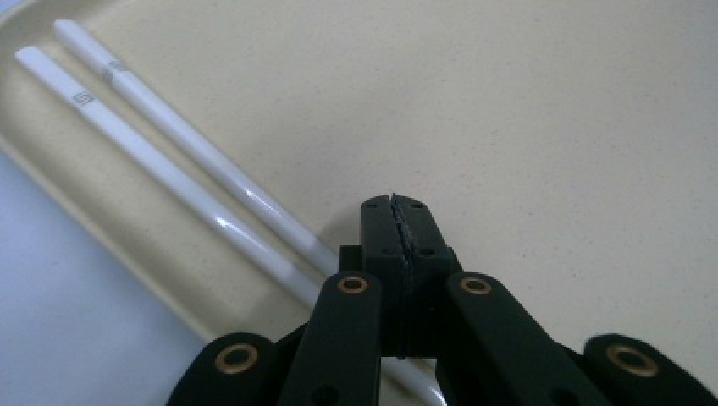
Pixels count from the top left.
**Tell me which of the spot at [17, 254] and the spot at [146, 19] sits nearer to the lens.
Options: the spot at [146, 19] | the spot at [17, 254]**
the spot at [17, 254]

**How much is the distance from the spot at [193, 376] to the spot at [712, 193]?
Options: 7.9 centimeters | 36.4 centimeters | 3.7 centimeters | 16.9 centimeters**
16.9 centimeters

**Say how far the spot at [551, 325] is from the spot at [146, 19].
Options: 17.9 centimeters | 8.4 centimeters**
17.9 centimeters

**i need the depth for the spot at [33, 93]
Options: 17.6 centimeters | 12.5 centimeters**
12.5 centimeters

**How far do you reckon the spot at [17, 254] is from the spot at [248, 68]?
Options: 2.1 centimeters | 9.4 centimeters | 1.0 centimeters | 4.5 centimeters**
9.4 centimeters

**the spot at [248, 68] or the spot at [551, 325] nearer to camera
Options: the spot at [248, 68] | the spot at [551, 325]**
the spot at [551, 325]

**Work out how far the spot at [193, 376] is from the camera's viewpoint.
Options: 8.9 centimeters | 5.0 centimeters | 15.7 centimeters**
5.0 centimeters

**depth of the spot at [712, 193]
Options: 7.3 centimeters | 39.6 centimeters | 22.6 centimeters | 12.9 centimeters**
12.9 centimeters

